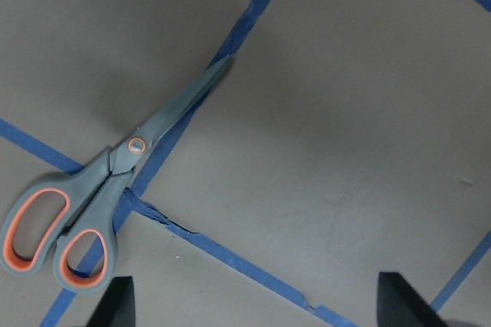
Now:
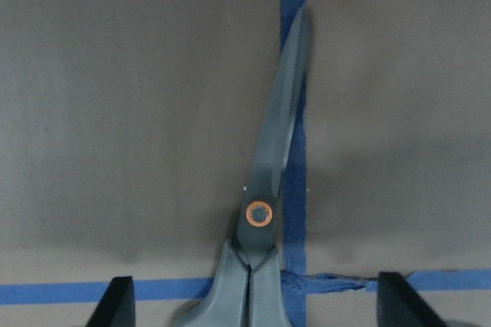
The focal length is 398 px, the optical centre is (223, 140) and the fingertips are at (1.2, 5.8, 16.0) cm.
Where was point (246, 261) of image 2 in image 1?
[112, 168]
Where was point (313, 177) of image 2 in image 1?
[179, 147]
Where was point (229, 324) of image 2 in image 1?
[77, 197]
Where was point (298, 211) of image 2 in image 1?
[158, 161]
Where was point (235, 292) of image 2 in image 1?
[94, 180]
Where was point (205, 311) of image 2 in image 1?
[68, 181]
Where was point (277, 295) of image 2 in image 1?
[116, 197]
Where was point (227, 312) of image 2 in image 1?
[81, 189]
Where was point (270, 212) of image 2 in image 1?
[143, 149]
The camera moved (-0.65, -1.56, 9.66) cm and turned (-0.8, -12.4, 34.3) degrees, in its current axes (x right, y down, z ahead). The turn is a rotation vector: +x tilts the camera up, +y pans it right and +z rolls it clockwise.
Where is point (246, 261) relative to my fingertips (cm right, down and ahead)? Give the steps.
In image 1: (112, 168)
Lens distortion: small
With the camera's turn undone = (112, 168) rotated by (0.8, 12.4, -34.3) degrees = (228, 193)
Parallax in y = 193 - 261 = -68 px
Pixels from centre = 193 - 140 = 53 px
Depth = (focal length * move down - pixels from centre * move ahead) / parallax = (398 * (-1.56) - 53 * 9.66) / (-68) = (-620.88 - 511.98) / (-68) = -1132.86 / (-68) = 16.7 cm
Right of the camera = (x - centre x) * depth / focal length = (246 - 223) * 16.7 / 398 = 1.0 cm
Down from the camera = (y - centre y) * depth / focal length = (261 - 140) * 16.7 / 398 = 5.1 cm
Offset = (right, down, depth) - fingertips = (1.0, 5.1, 16.7) - (1.2, 5.8, 16.0) = (-0.2, -0.7, 0.7) cm
Would the fingertips close on that exact spot? maybe
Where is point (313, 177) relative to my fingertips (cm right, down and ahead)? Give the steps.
In image 1: (179, 147)
Lens distortion: small
With the camera's turn undone = (179, 147) rotated by (0.8, 12.4, -34.3) degrees = (270, 140)
Parallax in x = 270 - 313 = -43 px
Pixels from centre = 270 - 223 = 47 px
Depth = (focal length * move right - pixels from centre * move ahead) / parallax = (398 * (-0.65) - 47 * 9.66) / (-43) = (-258.7 - 454.02) / (-43) = -712.72 / (-43) = 16.6 cm
Right of the camera = (x - centre x) * depth / focal length = (313 - 223) * 16.6 / 398 = 3.8 cm
Down from the camera = (y - centre y) * depth / focal length = (177 - 140) * 16.6 / 398 = 1.5 cm
Offset = (right, down, depth) - fingertips = (3.8, 1.5, 16.6) - (1.2, 5.8, 16.0) = (2.6, -4.3, 0.6) cm
Would the fingertips close on that exact spot? no
